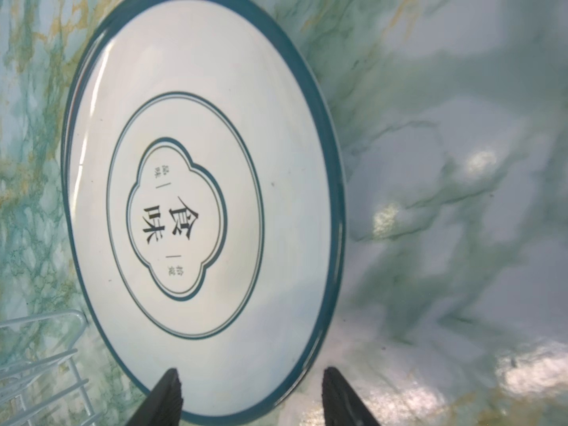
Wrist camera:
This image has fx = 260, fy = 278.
How should the TCP move, along its own three axes, to reach the top plate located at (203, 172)? No need to be exact.

You'd move 2 centimetres to the left, 5 centimetres up and 7 centimetres forward.

